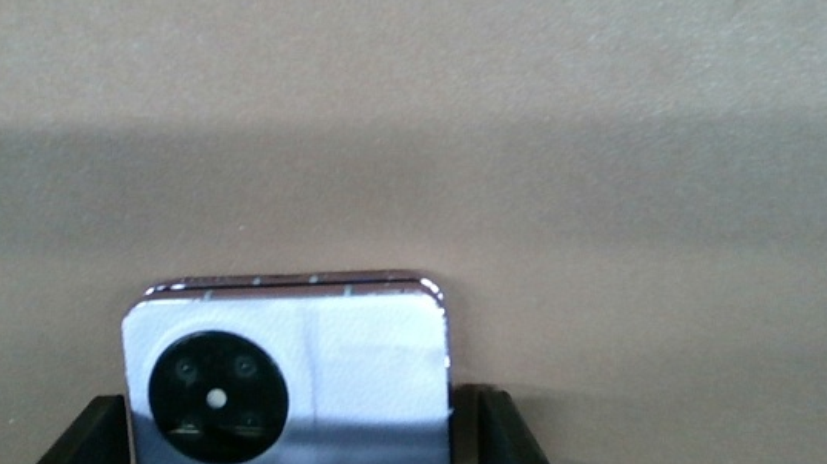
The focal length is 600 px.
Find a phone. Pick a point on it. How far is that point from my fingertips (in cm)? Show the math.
Where the fingertips would meet: pixel (304, 403), depth ≈ 16.4 cm
Phone: pixel (289, 395), depth ≈ 13.0 cm
Forward = object depth - fingertip depth = 13.0 - 16.4 = -3.4 cm
Right of the fingertips ≈ -0.1 cm
Down from the fingertips ≈ -1.4 cm
Total distance = √(forward² + right² + down²) = √((-3.4)² + (-0.1)² + (-1.4)²) = 3.7 cm
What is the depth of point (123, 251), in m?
0.148
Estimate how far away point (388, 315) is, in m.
0.128
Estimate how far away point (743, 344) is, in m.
0.138
